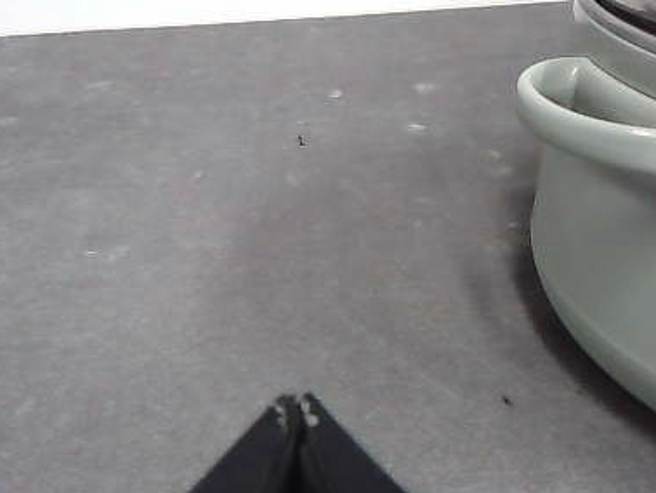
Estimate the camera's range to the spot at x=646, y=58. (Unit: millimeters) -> 235 millimeters
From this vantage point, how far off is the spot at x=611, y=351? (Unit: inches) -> 10.8 inches
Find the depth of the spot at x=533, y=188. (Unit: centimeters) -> 44.3 centimeters
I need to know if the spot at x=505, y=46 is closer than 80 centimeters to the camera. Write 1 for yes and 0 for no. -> 1
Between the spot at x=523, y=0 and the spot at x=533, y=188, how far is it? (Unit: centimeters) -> 40.2 centimeters
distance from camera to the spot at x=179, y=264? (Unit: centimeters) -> 38.8 centimeters
